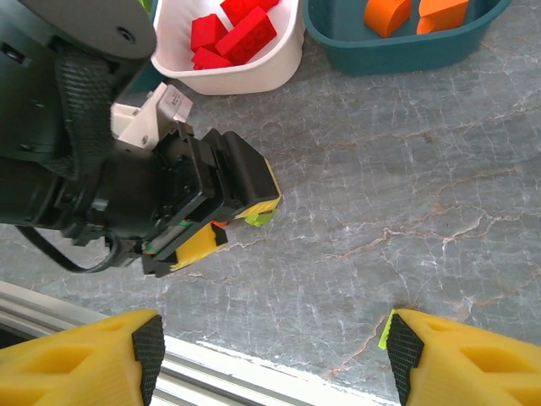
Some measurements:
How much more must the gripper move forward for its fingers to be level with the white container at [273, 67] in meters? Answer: 0.27 meters
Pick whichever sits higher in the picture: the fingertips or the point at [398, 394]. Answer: the fingertips
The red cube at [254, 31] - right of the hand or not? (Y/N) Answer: N
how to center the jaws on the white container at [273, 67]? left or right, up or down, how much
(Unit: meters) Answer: 0.00 meters left, 0.05 meters up
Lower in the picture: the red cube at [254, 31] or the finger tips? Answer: the finger tips
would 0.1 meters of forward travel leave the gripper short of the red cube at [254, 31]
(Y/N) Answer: Y
